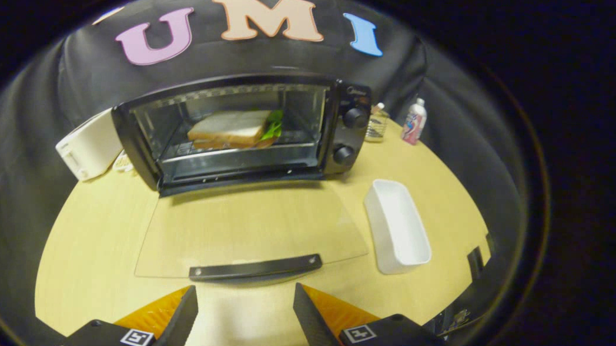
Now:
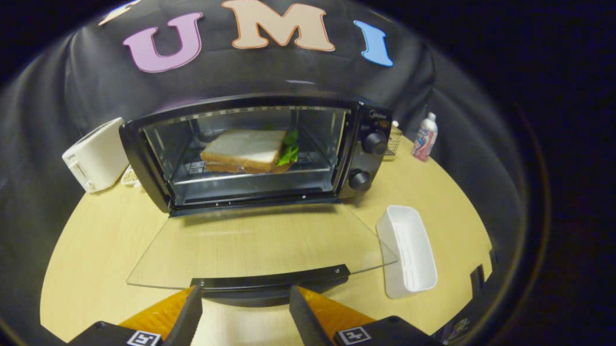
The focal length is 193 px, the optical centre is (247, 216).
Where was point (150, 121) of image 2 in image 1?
[140, 103]
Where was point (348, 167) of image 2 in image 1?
[331, 141]
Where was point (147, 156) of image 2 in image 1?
[137, 136]
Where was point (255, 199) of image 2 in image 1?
[242, 175]
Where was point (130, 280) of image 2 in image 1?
[121, 260]
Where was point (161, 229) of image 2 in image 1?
[151, 210]
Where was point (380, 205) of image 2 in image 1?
[366, 181]
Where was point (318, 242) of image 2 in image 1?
[305, 216]
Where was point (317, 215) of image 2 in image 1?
[304, 191]
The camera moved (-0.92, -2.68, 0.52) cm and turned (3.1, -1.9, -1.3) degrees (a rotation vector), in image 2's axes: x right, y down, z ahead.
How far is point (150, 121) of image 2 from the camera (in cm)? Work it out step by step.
Same point in image 1: (140, 103)
Lens distortion: too large to triangulate
Estimated depth: about 17.4 cm
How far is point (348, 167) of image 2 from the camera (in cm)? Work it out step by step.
Same point in image 1: (331, 141)
Lens distortion: too large to triangulate
Estimated depth: about 23.2 cm
